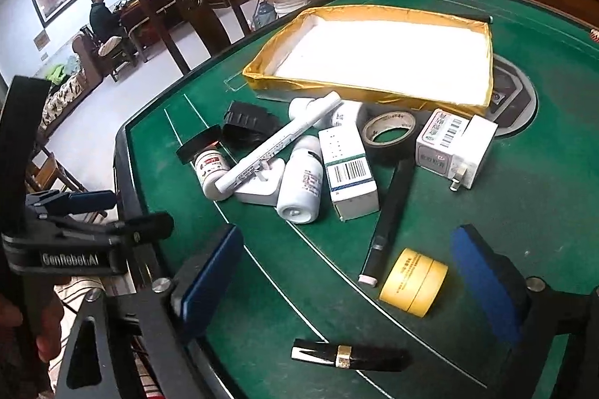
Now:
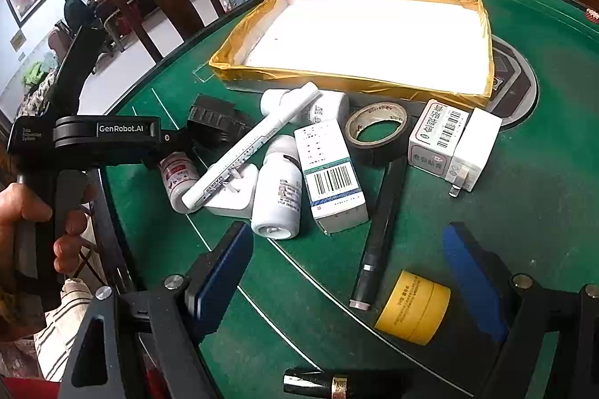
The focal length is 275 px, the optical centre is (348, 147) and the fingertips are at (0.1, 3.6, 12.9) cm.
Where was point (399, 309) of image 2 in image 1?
[401, 278]
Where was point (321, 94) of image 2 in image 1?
[342, 103]
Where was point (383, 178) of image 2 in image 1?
[393, 175]
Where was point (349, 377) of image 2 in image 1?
[353, 347]
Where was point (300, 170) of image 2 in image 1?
[322, 163]
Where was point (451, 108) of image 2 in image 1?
[454, 116]
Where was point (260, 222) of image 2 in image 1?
[286, 204]
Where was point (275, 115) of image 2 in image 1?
[302, 118]
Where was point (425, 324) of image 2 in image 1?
[424, 294]
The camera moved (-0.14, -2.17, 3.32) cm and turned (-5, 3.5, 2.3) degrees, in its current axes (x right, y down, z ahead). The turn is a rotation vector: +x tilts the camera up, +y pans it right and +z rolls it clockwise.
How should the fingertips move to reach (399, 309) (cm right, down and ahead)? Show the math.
Same point in image 1: (401, 278)
Lens distortion: too large to triangulate
Depth ≈ 12.5 cm
Right of the camera ≈ 2.7 cm
Down from the camera ≈ 8.5 cm
Offset = (right, down, depth) − fingertips = (2.7, 8.5, 12.5) − (0.1, 3.6, 12.9) = (2.6, 4.9, -0.4) cm
Between the fingers? no
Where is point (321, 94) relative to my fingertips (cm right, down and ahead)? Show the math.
Same point in image 1: (342, 103)
Lens distortion: small
Corrected for the turn = (342, 103) rotated by (5, -3.5, -2.3) degrees = (323, 78)
Parallax in y = 78 − 94 = -16 px
Pixels from centre = 78 − 147 = -69 px
Depth = (focal length × move down − pixels from centre × move ahead) / parallax = (275 × (-2.17) − (-69) × 3.32) / (-16) = (-596.75 − (-229.08)) / (-16) = -367.67 / (-16) = 23.0 cm
Right of the camera = (x − centre x) × depth / focal length = (321 − 348) × 23.0 / 275 = -2.3 cm
Down from the camera = (y − centre y) × depth / focal length = (94 − 147) × 23.0 / 275 = -4.4 cm
Offset = (right, down, depth) − fingertips = (-2.3, -4.4, 23.0) − (0.1, 3.6, 12.9) = (-2.4, -8.0, 10.1) cm
Between the fingers? no
